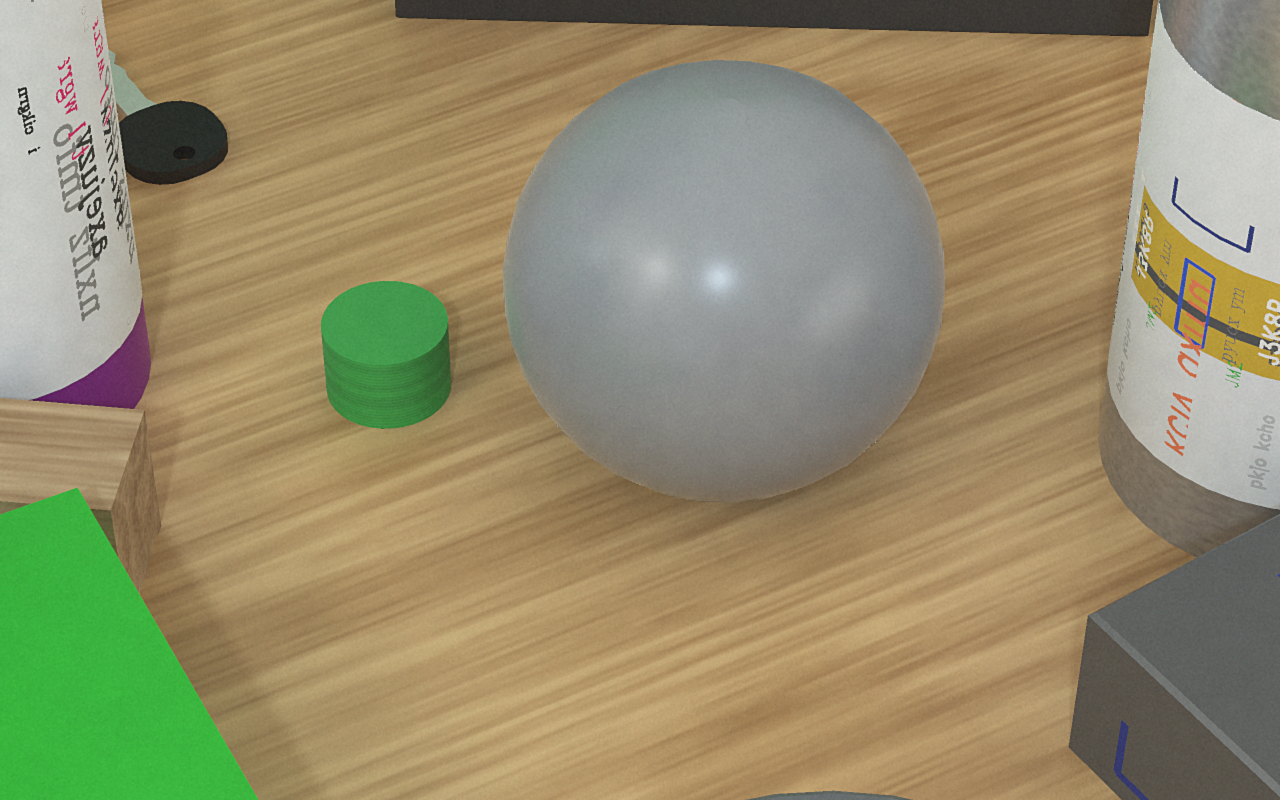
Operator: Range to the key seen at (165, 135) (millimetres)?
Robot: 560 millimetres
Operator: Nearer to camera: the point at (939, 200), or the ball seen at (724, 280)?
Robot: The ball seen at (724, 280)
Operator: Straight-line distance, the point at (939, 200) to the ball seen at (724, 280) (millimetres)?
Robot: 111 millimetres
